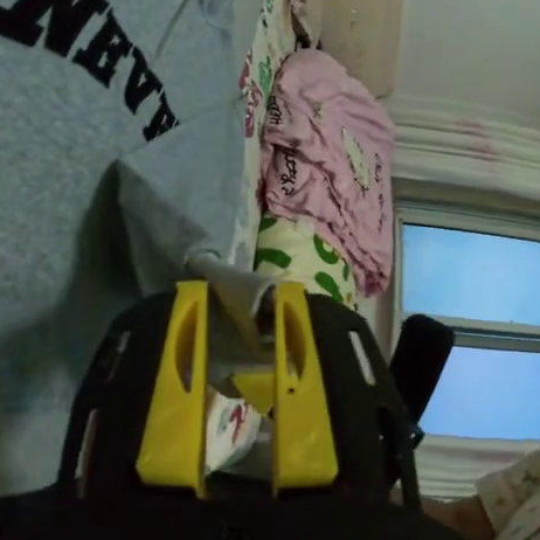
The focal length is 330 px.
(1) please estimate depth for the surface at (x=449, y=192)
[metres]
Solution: Approx. 2.15 metres
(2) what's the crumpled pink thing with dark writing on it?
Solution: a pink piece of clothing
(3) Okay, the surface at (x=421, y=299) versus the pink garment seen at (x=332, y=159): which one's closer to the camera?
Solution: The pink garment seen at (x=332, y=159)
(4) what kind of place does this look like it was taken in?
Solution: it looks like a room indoors, with clothes and patterned fabric laid out near a window.
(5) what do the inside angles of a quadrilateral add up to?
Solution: 360 degrees
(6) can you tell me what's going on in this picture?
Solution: a gripper with yellow fingers is at a piece of grey clothing with black letters on it, with a pink garment and a window off to the side.
